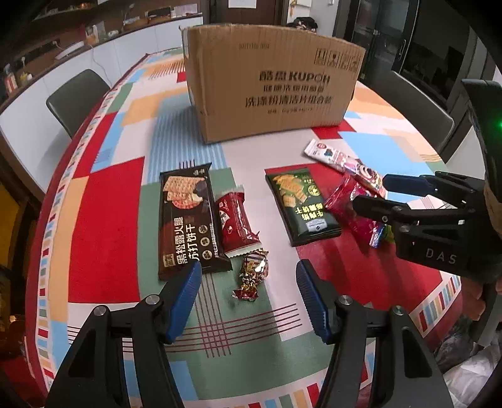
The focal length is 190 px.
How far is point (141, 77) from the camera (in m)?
0.44
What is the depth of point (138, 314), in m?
0.06
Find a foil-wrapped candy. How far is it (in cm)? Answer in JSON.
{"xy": [252, 273], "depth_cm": 14.4}
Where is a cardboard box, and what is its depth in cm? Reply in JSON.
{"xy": [269, 78], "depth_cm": 18.1}
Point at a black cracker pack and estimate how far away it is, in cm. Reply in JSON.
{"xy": [188, 219], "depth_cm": 16.7}
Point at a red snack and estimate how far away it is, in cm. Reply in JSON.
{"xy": [235, 222], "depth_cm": 16.2}
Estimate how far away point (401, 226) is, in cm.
9.3
